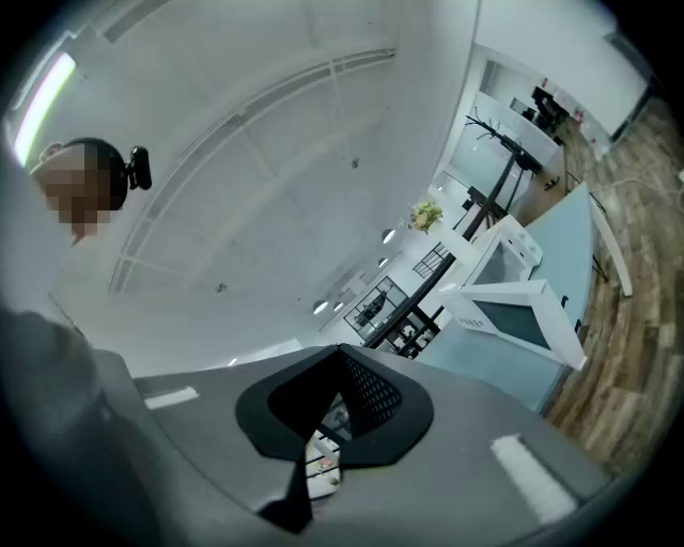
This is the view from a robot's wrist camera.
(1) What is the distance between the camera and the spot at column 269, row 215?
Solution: From the viewpoint of this photo, the spot at column 269, row 215 is 107.9 in away.
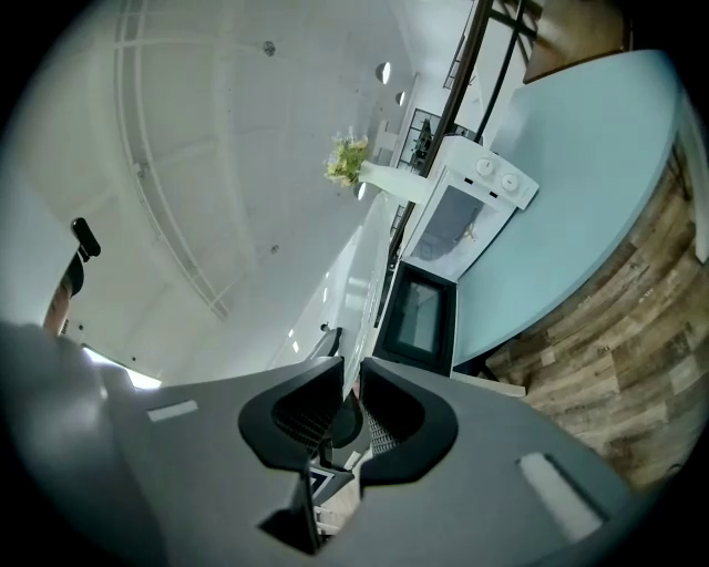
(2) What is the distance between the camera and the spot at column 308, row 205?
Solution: From the viewpoint of this photo, the spot at column 308, row 205 is 149.7 in away.
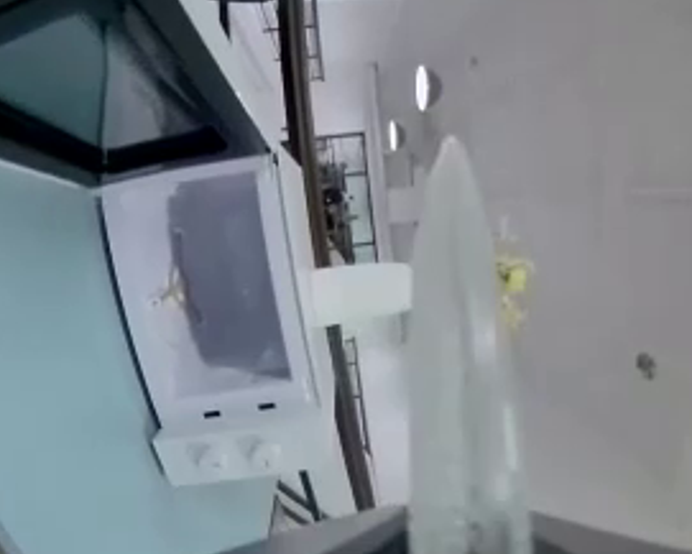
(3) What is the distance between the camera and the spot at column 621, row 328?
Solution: From the viewpoint of this photo, the spot at column 621, row 328 is 115.4 in away.
